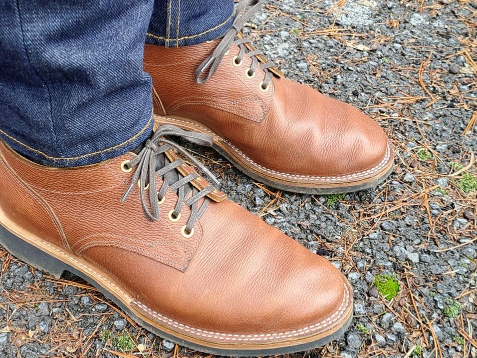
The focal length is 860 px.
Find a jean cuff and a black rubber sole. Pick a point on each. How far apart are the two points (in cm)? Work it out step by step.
Jean cuff: at (76, 159), depth: about 64.2 cm
Black rubber sole: at (60, 267), depth: about 71.8 cm
Difference across the image: about 9.3 cm
Depth difference = 71.8 - 64.2 = 7.6 cm
Straight-line distance = sqrt(difference across the image^2 + depth difference^2) = sqrt(9.3^2 + 7.6^2) = 12.0 cm
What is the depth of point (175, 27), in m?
0.736
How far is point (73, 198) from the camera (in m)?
0.674
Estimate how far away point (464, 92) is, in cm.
93.2
